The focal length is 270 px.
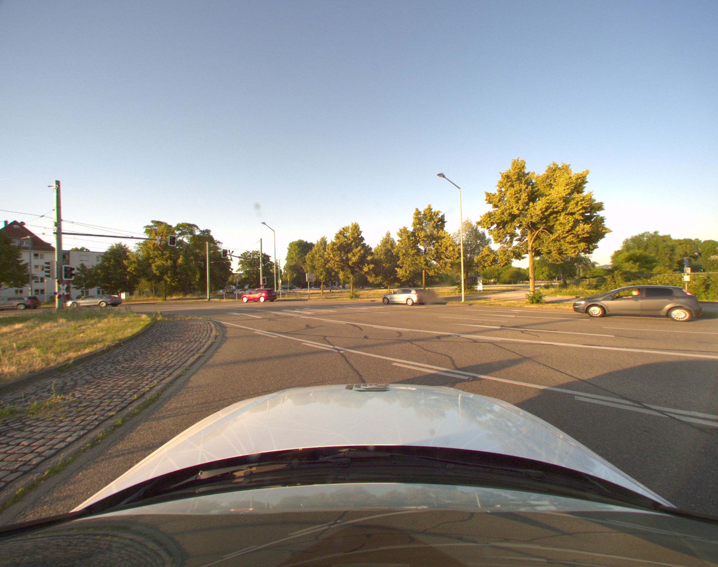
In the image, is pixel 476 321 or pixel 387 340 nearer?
pixel 387 340

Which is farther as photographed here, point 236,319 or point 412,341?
point 236,319

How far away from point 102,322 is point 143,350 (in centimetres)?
718

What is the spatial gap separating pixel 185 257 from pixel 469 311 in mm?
42674

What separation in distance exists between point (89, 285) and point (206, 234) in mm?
17832

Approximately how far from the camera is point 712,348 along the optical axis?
6.15 m

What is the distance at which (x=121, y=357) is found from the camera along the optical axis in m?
5.67

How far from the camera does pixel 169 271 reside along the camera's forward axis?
3821 cm

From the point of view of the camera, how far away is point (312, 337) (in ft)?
26.5

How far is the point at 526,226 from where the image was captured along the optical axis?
17.8 metres

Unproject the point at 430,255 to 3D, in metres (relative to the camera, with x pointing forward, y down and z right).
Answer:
(25.17, -2.39, 6.25)

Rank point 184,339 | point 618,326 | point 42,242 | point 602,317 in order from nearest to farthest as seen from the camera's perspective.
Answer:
1. point 184,339
2. point 618,326
3. point 602,317
4. point 42,242

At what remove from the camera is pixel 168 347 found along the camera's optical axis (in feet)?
21.5

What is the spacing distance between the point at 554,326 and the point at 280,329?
9.94 m

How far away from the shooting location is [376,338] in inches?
306

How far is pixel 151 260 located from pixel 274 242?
18.3 metres

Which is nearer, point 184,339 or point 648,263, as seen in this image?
point 184,339

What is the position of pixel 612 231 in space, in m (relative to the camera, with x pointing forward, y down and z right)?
(17.33, -3.22, 16.05)

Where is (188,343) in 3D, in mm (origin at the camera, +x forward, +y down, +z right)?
(7088, 1611, -4633)

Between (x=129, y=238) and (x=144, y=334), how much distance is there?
60.4 feet

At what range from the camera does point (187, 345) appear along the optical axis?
6.74m

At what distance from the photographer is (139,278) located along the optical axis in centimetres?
4757

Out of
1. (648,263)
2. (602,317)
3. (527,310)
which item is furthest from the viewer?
(648,263)
